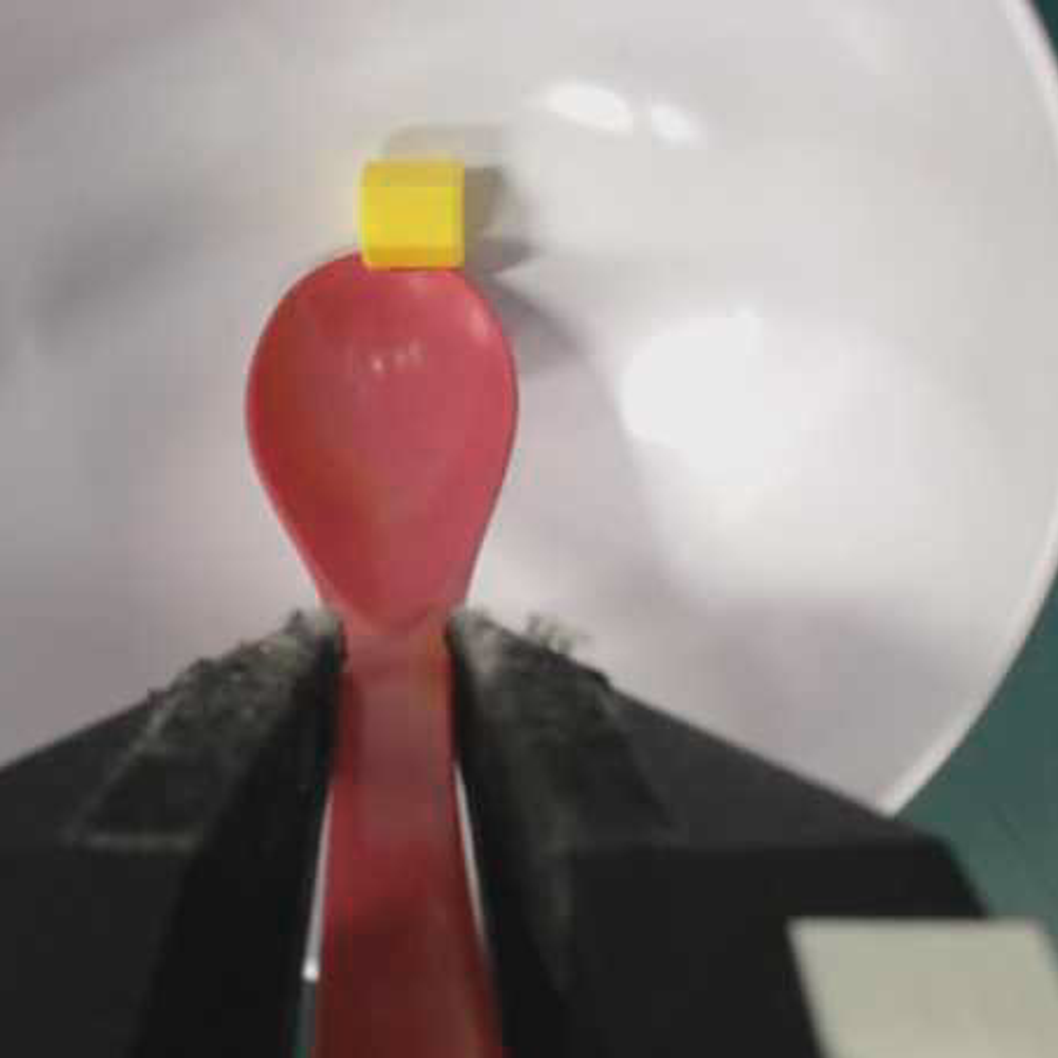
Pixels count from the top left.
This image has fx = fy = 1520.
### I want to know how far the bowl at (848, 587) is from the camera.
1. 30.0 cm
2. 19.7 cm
2

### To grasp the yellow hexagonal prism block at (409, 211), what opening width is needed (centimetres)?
1.4 cm

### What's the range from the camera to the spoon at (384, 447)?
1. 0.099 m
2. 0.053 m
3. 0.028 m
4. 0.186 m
4

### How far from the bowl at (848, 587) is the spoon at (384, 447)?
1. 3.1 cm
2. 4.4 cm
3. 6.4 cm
3

